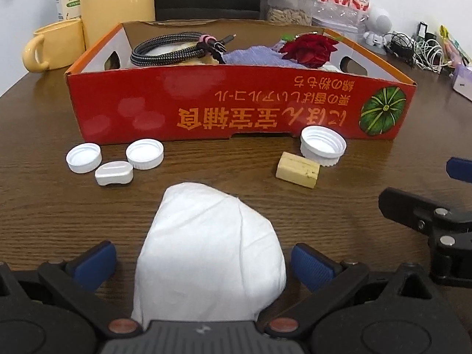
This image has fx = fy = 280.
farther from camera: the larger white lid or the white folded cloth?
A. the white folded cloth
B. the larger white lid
B
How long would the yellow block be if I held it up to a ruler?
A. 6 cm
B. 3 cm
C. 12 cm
B
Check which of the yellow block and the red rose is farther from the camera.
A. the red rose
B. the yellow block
A
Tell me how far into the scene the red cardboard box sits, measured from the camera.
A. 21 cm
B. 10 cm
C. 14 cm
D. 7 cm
A
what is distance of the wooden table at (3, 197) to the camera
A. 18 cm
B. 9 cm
A
